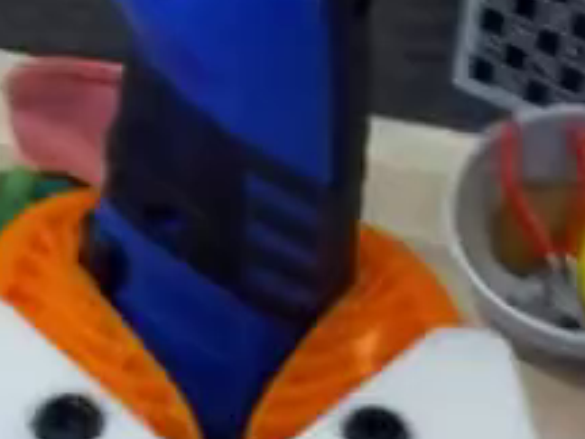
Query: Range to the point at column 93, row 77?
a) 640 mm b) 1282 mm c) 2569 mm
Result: a) 640 mm
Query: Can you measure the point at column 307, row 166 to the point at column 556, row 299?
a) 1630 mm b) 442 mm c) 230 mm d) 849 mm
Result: b) 442 mm
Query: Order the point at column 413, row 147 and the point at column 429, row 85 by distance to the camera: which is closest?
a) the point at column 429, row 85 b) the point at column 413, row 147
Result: b) the point at column 413, row 147
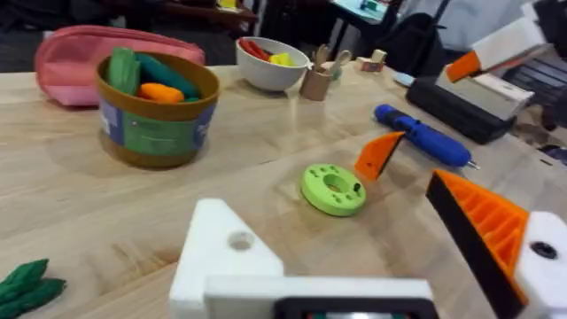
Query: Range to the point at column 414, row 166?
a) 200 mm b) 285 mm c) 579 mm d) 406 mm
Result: c) 579 mm
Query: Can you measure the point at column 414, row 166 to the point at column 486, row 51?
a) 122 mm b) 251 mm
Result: b) 251 mm
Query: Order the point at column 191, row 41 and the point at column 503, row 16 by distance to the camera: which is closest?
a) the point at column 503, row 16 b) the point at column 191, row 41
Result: a) the point at column 503, row 16
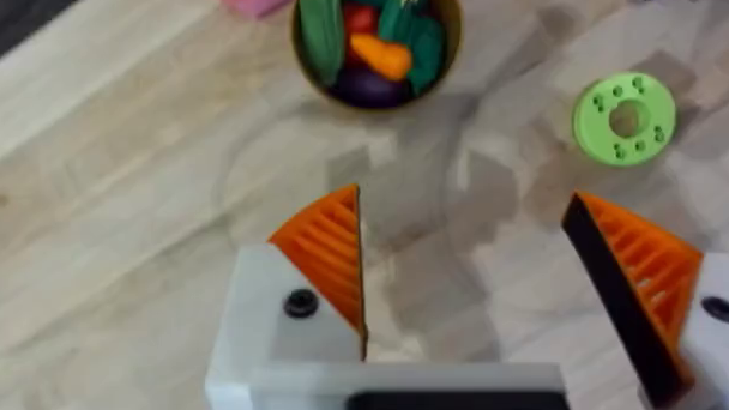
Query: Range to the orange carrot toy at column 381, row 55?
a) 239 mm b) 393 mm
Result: b) 393 mm
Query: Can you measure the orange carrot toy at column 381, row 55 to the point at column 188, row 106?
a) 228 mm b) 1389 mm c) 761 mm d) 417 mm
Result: a) 228 mm
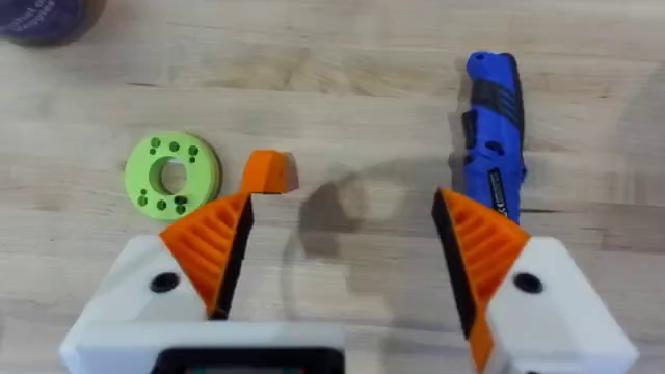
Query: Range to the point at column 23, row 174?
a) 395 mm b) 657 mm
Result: a) 395 mm
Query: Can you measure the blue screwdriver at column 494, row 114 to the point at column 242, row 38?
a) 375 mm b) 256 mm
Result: b) 256 mm
